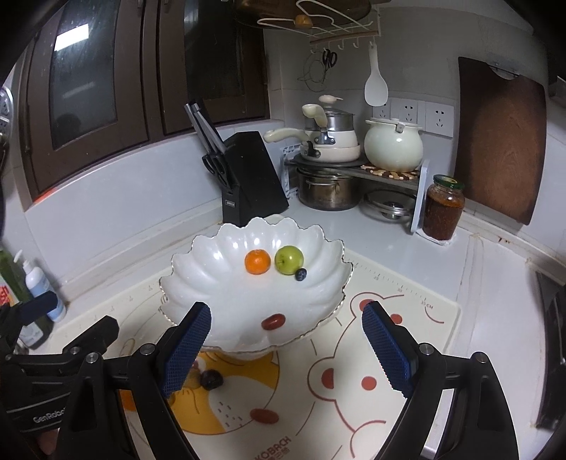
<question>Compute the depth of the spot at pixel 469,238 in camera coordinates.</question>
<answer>About 43.8 cm</answer>
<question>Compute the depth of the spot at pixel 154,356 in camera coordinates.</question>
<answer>About 6.7 cm</answer>
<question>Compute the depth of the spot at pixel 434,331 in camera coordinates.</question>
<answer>About 25.1 cm</answer>
